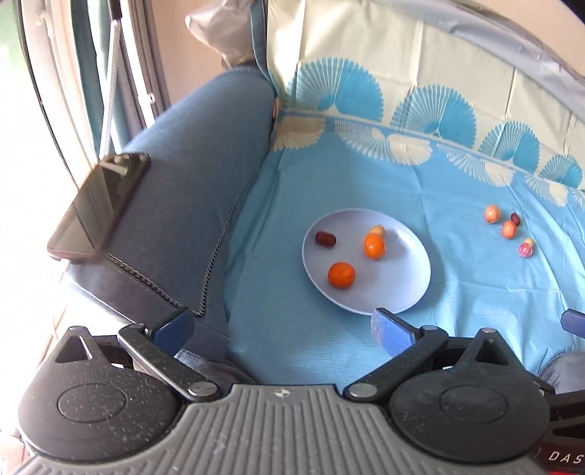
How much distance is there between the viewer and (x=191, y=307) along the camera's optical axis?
0.274 m

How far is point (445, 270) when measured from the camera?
392mm

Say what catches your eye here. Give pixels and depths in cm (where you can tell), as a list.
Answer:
- pink fruit (525,249)
- dark date (325,238): 41.1 cm
- blue sofa armrest (190,175): 32.4 cm
- pale blue plate (402,292): 36.2 cm
- small yellowish fruit (377,230): 42.2 cm
- black phone (99,205): 24.0 cm

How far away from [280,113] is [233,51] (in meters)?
0.243

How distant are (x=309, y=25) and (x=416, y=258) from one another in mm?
604

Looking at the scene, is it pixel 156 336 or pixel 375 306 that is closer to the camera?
pixel 156 336

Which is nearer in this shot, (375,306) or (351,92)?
(375,306)

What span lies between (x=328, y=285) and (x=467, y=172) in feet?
1.757

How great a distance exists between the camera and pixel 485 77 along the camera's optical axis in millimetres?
493

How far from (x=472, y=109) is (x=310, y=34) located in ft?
1.615

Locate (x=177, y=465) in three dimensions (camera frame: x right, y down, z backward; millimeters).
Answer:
(-20, 40, -34)

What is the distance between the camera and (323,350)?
0.317m

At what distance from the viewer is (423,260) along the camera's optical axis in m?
0.384

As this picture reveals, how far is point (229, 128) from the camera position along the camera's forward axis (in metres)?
0.429

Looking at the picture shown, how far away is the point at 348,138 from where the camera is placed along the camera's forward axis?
2.136 ft

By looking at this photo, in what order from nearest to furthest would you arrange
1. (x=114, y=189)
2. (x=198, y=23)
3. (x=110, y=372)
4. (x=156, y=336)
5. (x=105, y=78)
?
(x=110, y=372), (x=156, y=336), (x=114, y=189), (x=198, y=23), (x=105, y=78)

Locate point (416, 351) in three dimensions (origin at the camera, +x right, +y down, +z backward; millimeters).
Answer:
(44, 36, -78)

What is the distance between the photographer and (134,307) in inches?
8.46
